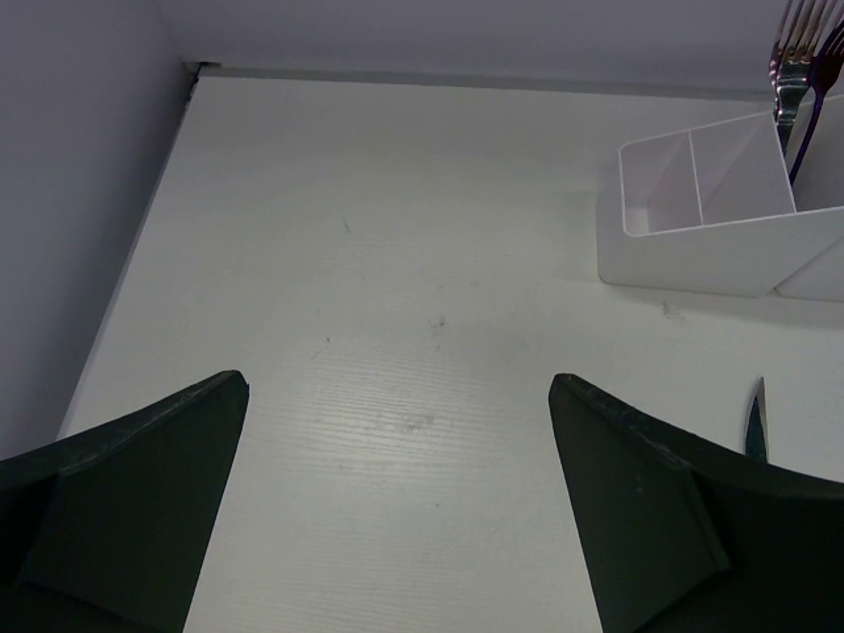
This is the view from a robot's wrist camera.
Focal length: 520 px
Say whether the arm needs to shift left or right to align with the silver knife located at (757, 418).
It's right for the silver knife located at (757, 418).
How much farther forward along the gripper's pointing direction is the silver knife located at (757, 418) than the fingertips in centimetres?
About 11.1 cm.
